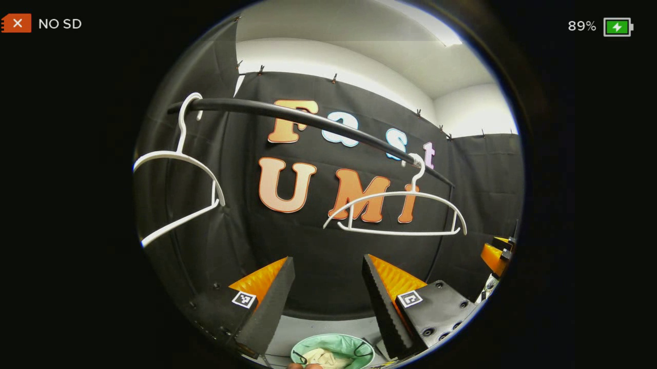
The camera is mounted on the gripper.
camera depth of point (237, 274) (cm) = 90.2
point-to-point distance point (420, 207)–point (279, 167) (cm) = 97.0
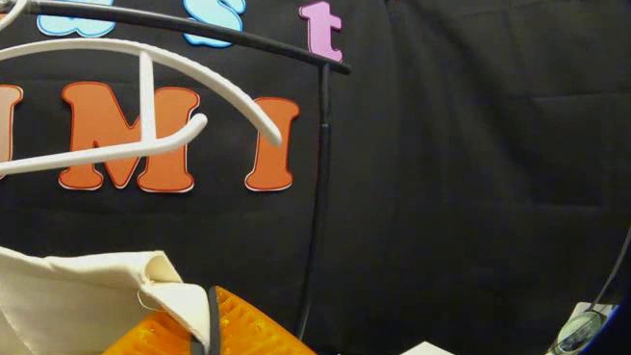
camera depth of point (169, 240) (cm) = 78.7
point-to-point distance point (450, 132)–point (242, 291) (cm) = 95.7
